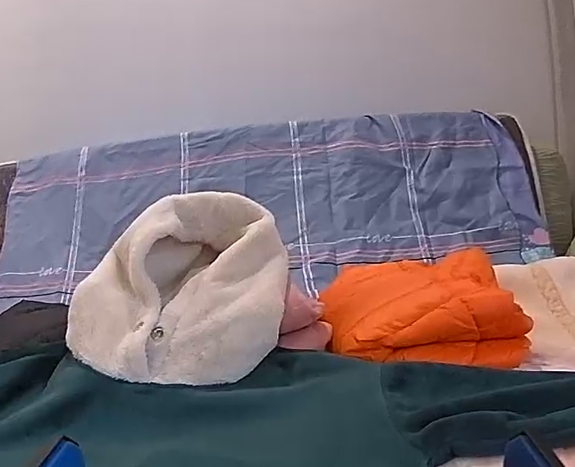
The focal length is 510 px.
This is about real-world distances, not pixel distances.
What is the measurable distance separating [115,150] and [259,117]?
45.7 cm

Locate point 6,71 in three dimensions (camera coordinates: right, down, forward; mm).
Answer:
(-962, -584, 1482)

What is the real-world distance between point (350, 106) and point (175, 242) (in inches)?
41.15

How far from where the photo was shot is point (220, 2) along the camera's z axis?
4.943 feet

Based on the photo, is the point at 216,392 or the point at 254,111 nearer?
the point at 216,392

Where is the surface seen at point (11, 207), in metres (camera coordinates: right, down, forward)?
(-0.806, -0.094, 1.312)

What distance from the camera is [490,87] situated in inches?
62.85

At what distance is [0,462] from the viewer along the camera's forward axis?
0.41 meters

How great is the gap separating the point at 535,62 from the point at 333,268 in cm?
112.1

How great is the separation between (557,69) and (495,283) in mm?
1366

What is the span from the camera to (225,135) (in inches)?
55.07

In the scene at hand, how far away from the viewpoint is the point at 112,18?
4.887 ft

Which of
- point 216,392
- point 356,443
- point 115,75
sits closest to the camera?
point 356,443

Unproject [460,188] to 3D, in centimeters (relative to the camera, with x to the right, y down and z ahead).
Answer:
(47.6, -13.3, 133.1)

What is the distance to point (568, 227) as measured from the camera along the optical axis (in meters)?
1.42

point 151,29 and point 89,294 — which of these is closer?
point 89,294

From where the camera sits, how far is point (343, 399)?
1.601 ft

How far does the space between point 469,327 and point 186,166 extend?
997 mm

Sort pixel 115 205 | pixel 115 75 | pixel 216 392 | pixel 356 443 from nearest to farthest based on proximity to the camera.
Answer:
pixel 356 443 → pixel 216 392 → pixel 115 205 → pixel 115 75

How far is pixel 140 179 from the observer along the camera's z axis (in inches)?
53.18

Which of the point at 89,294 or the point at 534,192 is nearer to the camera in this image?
the point at 89,294

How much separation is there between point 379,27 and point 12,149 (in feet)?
4.20

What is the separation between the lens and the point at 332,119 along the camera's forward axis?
141.8 cm
